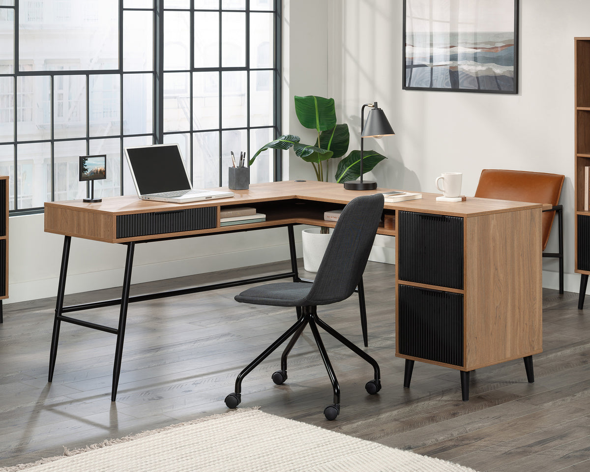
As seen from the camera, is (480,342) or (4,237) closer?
(480,342)

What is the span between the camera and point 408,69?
23.5ft

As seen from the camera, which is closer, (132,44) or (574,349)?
(574,349)

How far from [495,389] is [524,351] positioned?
0.22 m

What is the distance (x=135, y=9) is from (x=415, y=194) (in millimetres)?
3268

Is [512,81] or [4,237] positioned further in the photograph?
[512,81]

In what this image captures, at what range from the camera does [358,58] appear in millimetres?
7574

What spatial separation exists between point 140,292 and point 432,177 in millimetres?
2510

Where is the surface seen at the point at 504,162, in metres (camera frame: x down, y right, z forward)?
(-0.55, 1.57, 6.59)

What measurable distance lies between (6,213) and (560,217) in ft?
12.0

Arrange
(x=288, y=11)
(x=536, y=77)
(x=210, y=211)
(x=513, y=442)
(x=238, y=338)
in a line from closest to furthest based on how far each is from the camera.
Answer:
(x=513, y=442)
(x=210, y=211)
(x=238, y=338)
(x=536, y=77)
(x=288, y=11)

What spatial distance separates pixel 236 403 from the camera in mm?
3840

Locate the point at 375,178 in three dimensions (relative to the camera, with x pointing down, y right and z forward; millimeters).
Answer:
(-493, 692, 7562)

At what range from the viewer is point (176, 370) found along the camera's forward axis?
446 centimetres

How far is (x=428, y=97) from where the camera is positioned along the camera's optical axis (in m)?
7.04

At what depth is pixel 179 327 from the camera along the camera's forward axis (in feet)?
17.6

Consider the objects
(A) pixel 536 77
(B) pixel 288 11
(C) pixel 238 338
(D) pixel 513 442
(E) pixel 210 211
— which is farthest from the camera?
(B) pixel 288 11

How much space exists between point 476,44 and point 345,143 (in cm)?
143

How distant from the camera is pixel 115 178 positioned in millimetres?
6645

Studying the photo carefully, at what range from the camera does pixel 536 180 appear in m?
6.25

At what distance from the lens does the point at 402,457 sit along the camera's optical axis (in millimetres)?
3256

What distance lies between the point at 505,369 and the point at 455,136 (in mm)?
2870

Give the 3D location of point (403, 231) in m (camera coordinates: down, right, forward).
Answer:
(-0.02, 0.50, 4.03)
